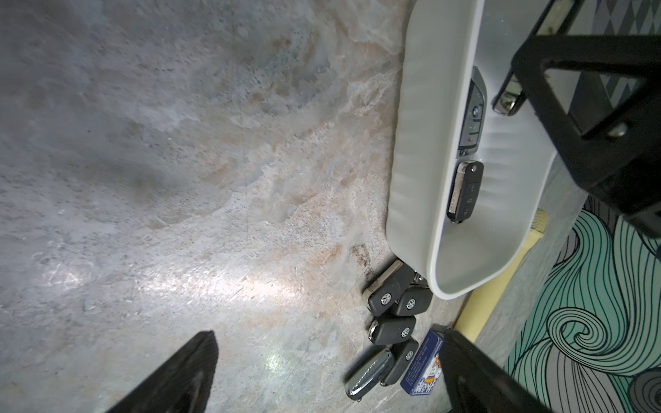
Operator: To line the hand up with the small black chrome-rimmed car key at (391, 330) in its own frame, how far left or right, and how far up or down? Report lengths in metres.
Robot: 0.073 right, 0.144 down
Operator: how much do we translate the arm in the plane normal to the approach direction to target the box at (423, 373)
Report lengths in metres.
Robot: 0.138 right, 0.256 down
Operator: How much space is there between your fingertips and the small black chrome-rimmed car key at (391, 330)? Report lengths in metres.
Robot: 0.197
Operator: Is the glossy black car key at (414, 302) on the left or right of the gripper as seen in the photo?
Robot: right
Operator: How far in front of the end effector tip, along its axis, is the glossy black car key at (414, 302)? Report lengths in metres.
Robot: 0.129
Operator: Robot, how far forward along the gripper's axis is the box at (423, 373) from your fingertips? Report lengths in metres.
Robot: 0.133
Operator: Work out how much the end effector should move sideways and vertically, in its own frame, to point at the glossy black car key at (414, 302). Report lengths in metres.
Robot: 0.100 right, 0.120 down
